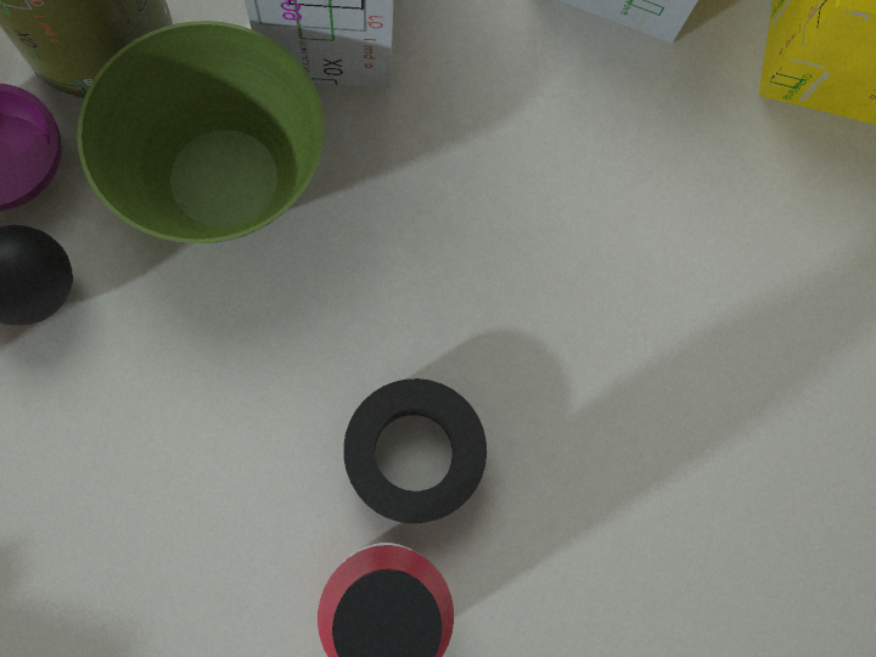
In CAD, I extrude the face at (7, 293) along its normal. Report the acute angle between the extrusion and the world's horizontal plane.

51°.

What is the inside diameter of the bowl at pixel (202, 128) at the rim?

90 millimetres.

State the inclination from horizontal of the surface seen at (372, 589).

0°.

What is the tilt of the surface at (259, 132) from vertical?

29°.

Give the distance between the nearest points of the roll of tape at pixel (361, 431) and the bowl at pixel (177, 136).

77 millimetres.

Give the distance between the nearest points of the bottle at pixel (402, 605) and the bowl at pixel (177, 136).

122 millimetres.

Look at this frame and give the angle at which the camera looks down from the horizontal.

76°.

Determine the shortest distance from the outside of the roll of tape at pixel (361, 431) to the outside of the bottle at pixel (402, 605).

8 millimetres.

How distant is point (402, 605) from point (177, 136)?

231 millimetres.

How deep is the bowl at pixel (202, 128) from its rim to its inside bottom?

46 millimetres.

